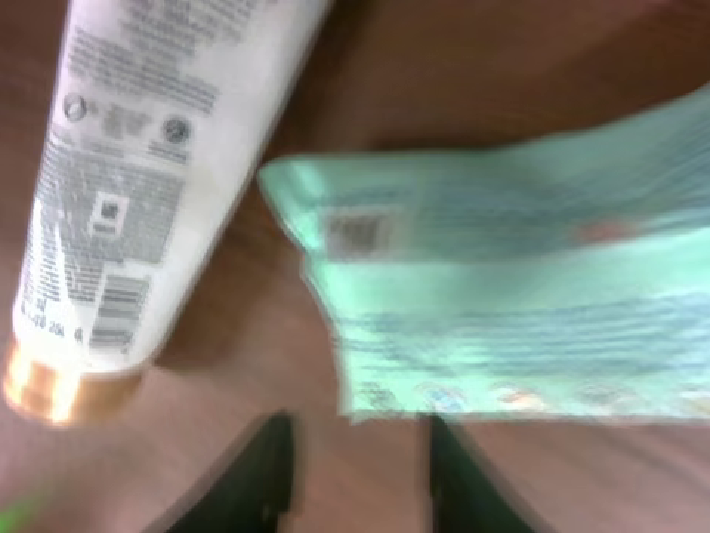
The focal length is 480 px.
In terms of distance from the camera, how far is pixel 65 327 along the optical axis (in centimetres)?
14.7

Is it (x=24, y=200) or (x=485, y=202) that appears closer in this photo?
(x=485, y=202)

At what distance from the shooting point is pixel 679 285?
11.5cm

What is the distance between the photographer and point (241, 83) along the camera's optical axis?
5.29 inches

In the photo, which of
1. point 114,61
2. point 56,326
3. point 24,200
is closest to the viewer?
point 114,61

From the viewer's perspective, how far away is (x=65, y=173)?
12.6 centimetres

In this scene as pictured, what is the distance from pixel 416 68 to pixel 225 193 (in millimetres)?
68

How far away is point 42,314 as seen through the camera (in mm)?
144

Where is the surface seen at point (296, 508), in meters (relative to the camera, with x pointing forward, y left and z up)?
(0.188, 0.023, -0.095)

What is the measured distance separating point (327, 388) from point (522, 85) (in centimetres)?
11.4

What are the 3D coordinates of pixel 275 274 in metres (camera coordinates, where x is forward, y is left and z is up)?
(0.168, 0.028, -0.003)

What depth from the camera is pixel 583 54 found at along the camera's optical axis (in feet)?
0.392

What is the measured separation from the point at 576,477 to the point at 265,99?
0.145m

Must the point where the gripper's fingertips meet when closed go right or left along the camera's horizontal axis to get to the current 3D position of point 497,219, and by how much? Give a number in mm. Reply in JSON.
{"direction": "right", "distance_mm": 39}

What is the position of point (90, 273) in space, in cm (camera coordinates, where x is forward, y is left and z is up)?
(14.1, 7.9, -0.2)

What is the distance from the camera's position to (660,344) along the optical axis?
12.0 centimetres

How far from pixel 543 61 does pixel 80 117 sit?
120 millimetres

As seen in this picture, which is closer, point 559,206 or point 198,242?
point 559,206

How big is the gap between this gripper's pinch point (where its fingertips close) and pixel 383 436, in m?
0.075

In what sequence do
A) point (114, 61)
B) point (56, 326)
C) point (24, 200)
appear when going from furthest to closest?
1. point (24, 200)
2. point (56, 326)
3. point (114, 61)

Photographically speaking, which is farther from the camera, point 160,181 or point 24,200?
point 24,200

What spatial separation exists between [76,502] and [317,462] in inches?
6.03

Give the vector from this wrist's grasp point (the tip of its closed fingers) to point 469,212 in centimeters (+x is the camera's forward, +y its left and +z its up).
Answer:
(3.0, -3.1, 4.9)

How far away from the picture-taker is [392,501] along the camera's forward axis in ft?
0.557

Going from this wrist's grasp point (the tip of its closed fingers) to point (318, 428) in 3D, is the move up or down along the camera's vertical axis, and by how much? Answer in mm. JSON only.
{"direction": "down", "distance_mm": 25}

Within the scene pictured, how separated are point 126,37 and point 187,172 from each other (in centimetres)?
3.8

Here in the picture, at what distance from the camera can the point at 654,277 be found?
11.7cm
